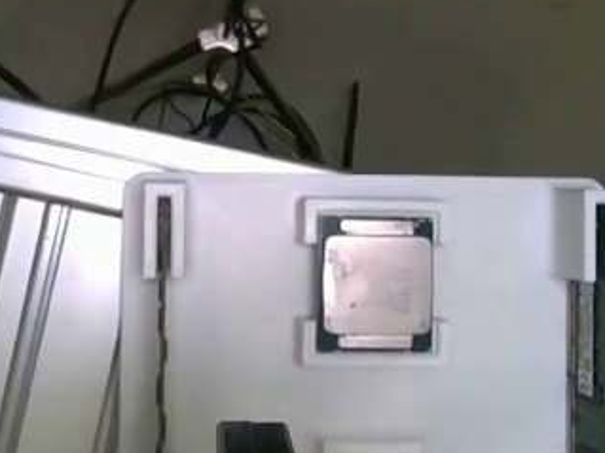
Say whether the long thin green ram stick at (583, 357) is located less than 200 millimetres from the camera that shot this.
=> no
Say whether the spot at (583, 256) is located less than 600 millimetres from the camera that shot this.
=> yes
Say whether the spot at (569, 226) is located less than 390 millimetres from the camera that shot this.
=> yes
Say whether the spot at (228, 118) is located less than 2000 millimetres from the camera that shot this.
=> yes
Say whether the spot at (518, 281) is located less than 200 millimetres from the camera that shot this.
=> no
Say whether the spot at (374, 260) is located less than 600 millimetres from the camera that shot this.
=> yes
